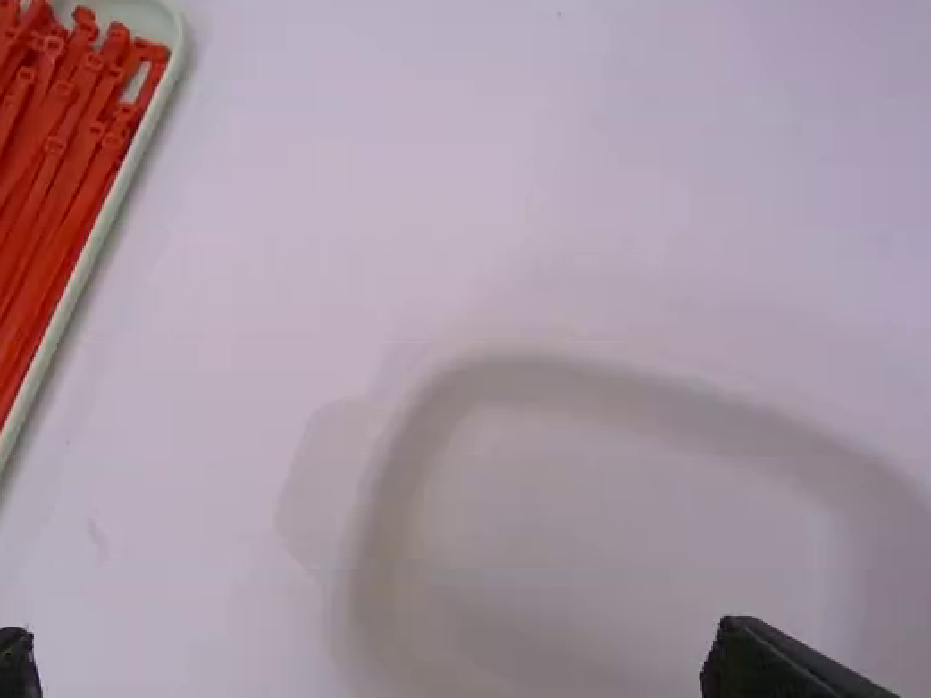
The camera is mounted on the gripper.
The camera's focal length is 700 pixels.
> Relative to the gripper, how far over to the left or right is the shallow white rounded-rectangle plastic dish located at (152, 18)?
left: 4.4 inches
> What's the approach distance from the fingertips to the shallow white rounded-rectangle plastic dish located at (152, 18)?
roughly 12.8 inches
